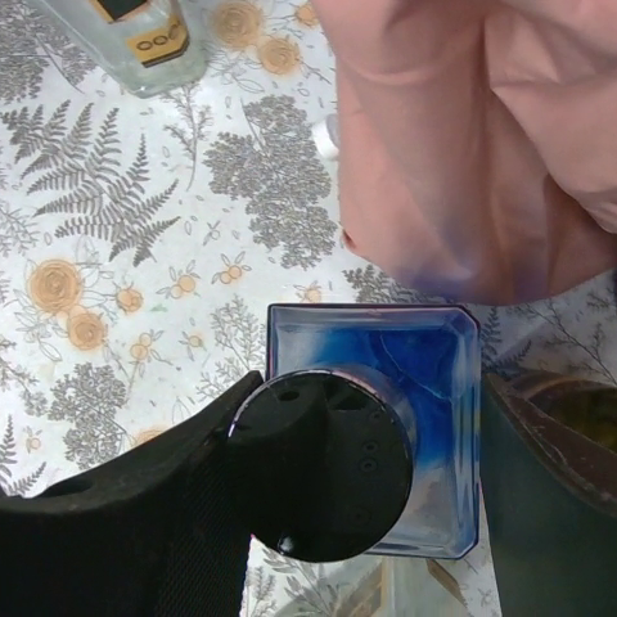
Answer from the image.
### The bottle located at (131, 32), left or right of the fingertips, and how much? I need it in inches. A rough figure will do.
Probably 6 in to the left.

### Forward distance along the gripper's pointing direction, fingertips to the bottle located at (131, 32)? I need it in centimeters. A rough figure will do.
About 26 cm along the axis.

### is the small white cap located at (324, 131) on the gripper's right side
no

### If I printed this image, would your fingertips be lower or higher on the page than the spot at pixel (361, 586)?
In the image, the fingertips appear higher than the spot at pixel (361, 586).

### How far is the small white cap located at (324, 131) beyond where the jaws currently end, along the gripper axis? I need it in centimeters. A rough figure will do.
It's 29 cm.

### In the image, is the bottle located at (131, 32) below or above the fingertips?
In the image, the bottle located at (131, 32) is above the fingertips.

